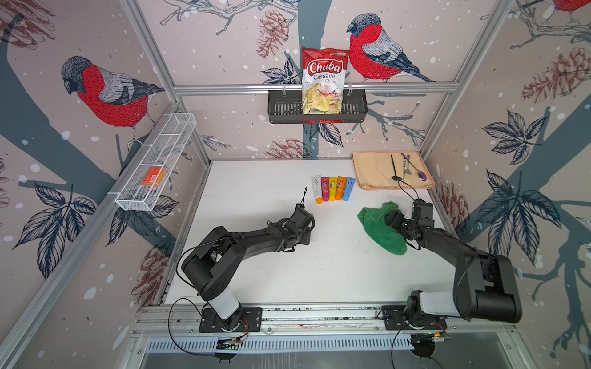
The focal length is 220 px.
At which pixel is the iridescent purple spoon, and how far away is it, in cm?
(422, 176), 114.7 cm
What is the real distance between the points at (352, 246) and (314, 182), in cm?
35.9
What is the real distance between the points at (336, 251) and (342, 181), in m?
0.357
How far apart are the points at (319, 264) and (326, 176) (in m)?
0.452
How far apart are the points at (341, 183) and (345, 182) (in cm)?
1.9
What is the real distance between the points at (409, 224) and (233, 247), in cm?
60.8
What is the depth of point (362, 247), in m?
0.906
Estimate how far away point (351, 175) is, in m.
1.173
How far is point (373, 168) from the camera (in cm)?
118.6
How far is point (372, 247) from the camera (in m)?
0.913
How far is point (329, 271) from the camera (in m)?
0.855
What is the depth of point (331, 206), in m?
1.044
